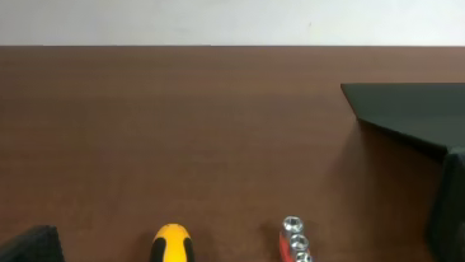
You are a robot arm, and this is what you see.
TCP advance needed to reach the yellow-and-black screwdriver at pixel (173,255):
12.2 centimeters
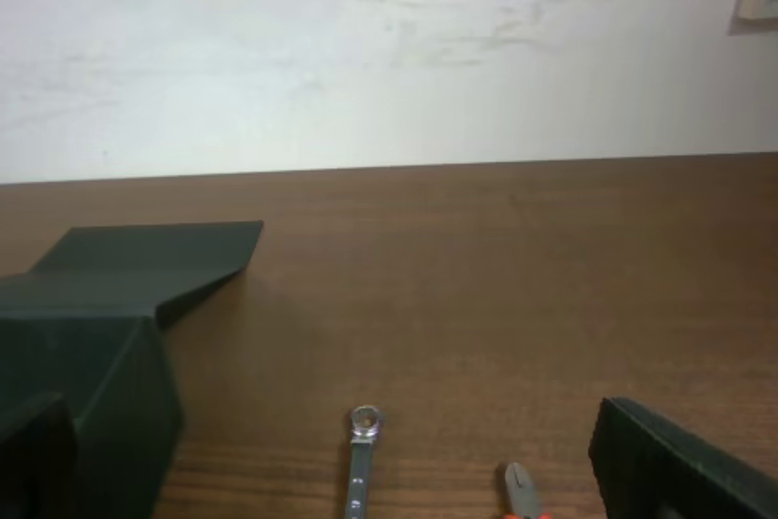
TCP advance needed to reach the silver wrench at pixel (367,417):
18.0 centimeters
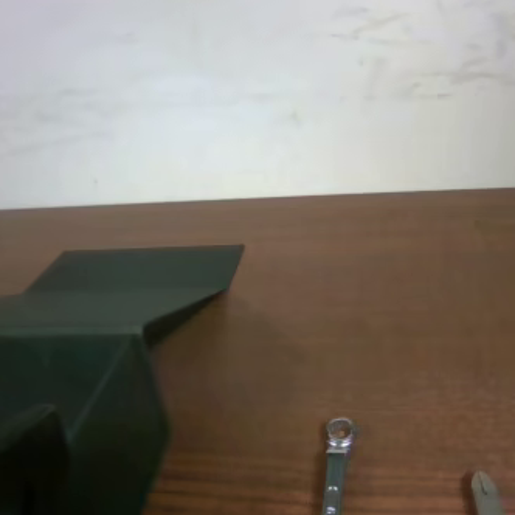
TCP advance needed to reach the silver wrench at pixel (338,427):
18.1 centimeters
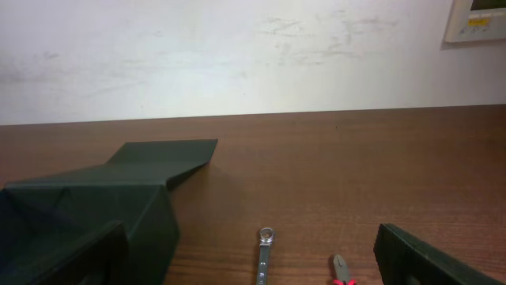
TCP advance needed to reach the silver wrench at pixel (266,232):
18.1 centimeters
